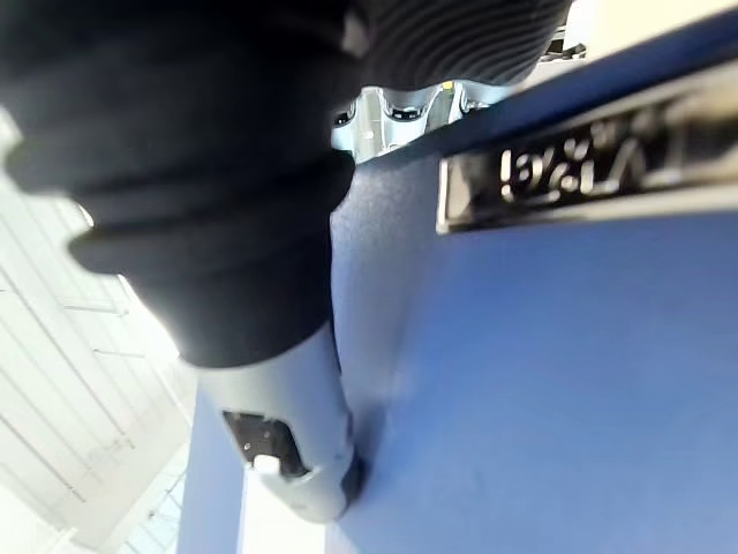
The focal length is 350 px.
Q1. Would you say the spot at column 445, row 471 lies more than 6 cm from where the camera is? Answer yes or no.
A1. yes

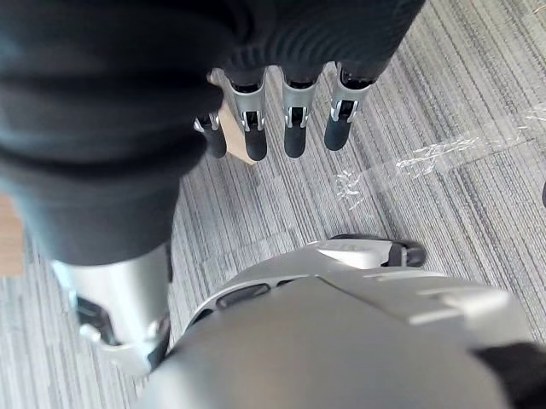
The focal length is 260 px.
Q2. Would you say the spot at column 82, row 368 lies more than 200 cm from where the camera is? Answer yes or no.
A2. no

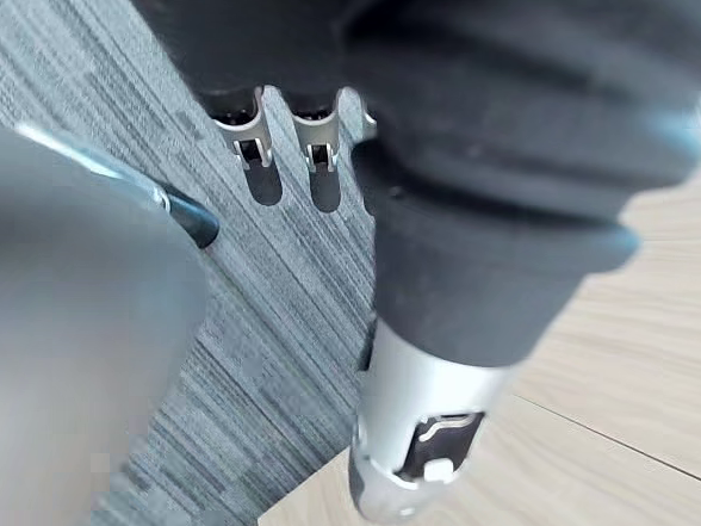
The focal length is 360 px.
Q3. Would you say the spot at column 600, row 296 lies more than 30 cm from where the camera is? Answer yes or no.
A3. yes

